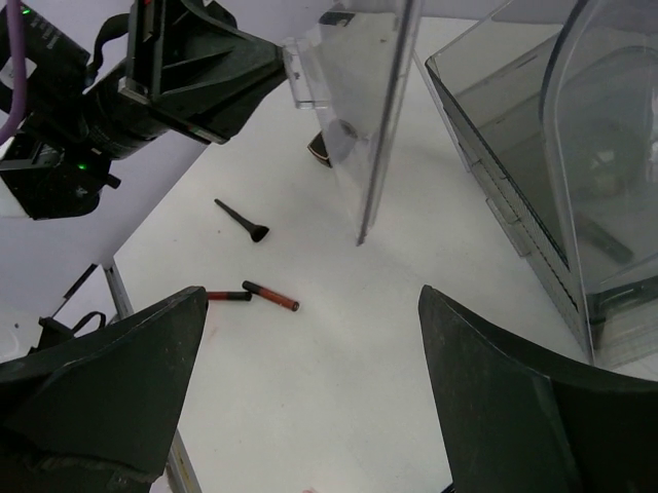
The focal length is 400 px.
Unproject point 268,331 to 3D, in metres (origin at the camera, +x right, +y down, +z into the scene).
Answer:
(-0.076, 0.099, 0.509)

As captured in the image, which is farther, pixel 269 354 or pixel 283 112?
pixel 283 112

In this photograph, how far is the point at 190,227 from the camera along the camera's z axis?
733 mm

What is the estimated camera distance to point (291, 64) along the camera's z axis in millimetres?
207

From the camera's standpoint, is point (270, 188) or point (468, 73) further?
point (270, 188)

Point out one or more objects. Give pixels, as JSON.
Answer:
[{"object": "clear panel", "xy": [382, 113]}]

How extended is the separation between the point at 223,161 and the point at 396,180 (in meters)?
0.41

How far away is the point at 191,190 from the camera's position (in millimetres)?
801

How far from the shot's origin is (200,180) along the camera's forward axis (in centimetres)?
80.1

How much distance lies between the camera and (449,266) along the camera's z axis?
419mm

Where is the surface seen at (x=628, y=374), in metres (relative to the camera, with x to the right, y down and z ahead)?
(0.223, 0.091, 0.297)

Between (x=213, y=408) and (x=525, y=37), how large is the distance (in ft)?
1.67

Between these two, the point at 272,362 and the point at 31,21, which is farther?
the point at 272,362

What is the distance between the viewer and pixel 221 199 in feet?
2.37

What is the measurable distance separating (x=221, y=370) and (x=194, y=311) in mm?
416

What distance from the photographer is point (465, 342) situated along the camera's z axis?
0.10 m

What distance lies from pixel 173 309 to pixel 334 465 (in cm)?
32.7

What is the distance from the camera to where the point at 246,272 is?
1.930 ft
